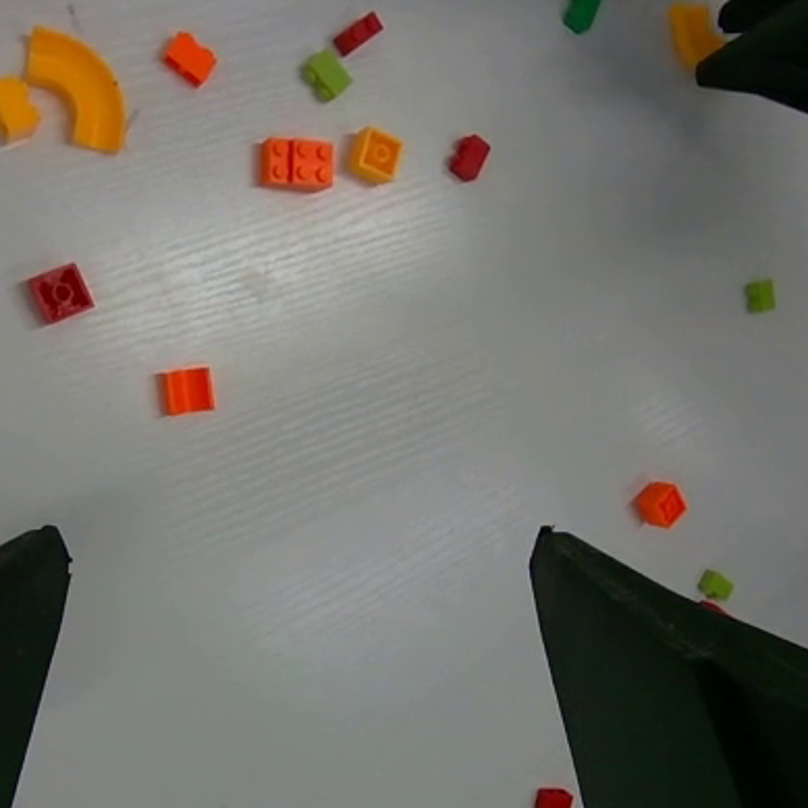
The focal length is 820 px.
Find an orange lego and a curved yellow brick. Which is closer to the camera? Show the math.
Orange lego: pixel (187, 387), depth ≈ 29.2 cm
Curved yellow brick: pixel (63, 65), depth ≈ 26.3 cm
Depths: 26.3 < 29.2
Answer: curved yellow brick
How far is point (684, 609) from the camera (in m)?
0.102
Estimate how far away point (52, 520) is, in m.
0.281
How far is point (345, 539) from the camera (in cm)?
33.2
